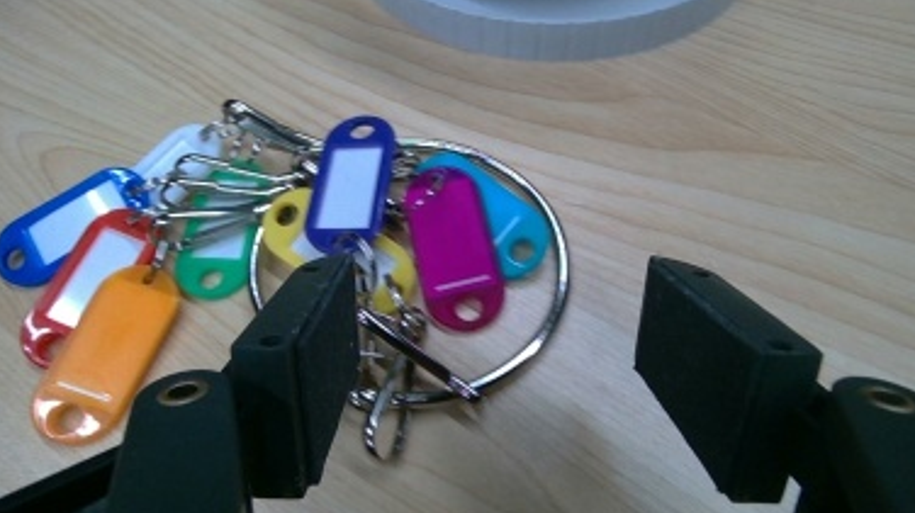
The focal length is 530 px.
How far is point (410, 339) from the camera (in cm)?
13.1
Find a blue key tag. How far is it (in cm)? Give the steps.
Location: (37, 241)
Endpoints: (1, 272), (134, 173)
Size in pixels = √((134 - 1)² + (272 - 173)²) = 166 px
Actual size ≈ 4.7 cm
Distance = focal length · actual size / size in pixels = 530 · 4.7 / 166 = 15.0 cm
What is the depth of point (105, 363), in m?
0.132
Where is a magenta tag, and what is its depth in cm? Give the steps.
Location: (451, 244)
Endpoints: (431, 172), (474, 329)
Size in pixels = √((474 - 431)² + (329 - 172)²) = 163 px
Actual size ≈ 4.6 cm
Distance = focal length · actual size / size in pixels = 530 · 4.6 / 163 = 15.0 cm
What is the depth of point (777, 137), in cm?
16.7
